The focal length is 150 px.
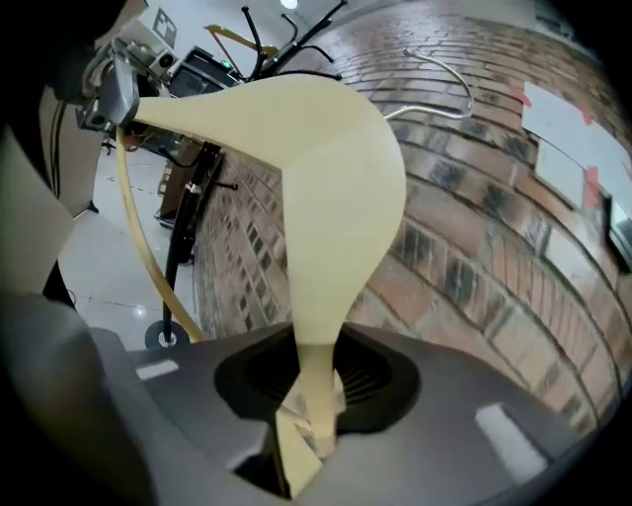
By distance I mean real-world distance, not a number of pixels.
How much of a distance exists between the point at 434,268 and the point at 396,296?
61 mm

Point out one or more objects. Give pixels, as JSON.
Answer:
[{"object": "hanger", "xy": [336, 198]}]

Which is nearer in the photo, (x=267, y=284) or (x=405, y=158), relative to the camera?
(x=405, y=158)

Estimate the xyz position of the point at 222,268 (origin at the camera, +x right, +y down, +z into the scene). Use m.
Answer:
(-0.442, 0.085, 0.625)

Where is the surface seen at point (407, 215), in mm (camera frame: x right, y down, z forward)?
(129, -49, 196)

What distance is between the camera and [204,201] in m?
1.567

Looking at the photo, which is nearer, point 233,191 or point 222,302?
point 222,302

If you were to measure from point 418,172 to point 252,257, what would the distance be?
47.1 cm

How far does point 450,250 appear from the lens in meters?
0.151

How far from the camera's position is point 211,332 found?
2.021ft

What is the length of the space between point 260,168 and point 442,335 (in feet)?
2.532

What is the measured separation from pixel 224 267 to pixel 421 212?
0.720 meters

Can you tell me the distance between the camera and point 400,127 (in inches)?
8.73

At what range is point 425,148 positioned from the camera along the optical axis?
189mm

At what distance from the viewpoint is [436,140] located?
0.176 meters

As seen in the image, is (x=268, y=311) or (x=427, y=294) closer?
(x=427, y=294)

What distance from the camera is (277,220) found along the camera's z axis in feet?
1.312

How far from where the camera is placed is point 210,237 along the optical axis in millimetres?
916
